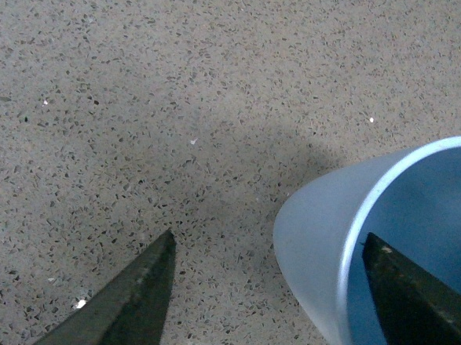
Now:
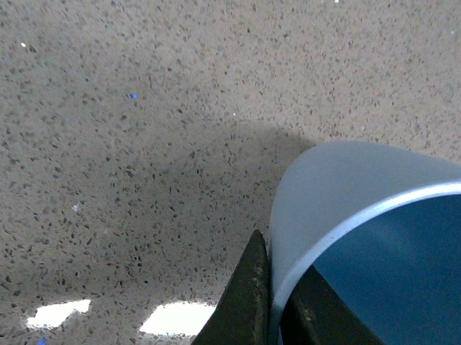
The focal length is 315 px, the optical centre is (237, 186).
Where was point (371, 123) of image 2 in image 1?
out of view
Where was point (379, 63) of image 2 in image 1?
out of view
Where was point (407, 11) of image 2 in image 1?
out of view
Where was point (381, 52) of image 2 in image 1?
out of view
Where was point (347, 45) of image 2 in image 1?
out of view
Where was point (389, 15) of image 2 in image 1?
out of view
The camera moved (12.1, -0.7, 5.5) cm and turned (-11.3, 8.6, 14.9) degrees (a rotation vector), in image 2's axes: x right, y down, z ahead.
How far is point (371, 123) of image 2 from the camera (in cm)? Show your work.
In image 1: out of view, so can't triangulate
Estimated depth: about 21.9 cm
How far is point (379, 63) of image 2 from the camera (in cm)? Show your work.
In image 1: out of view, so can't triangulate
Estimated depth: about 22.8 cm
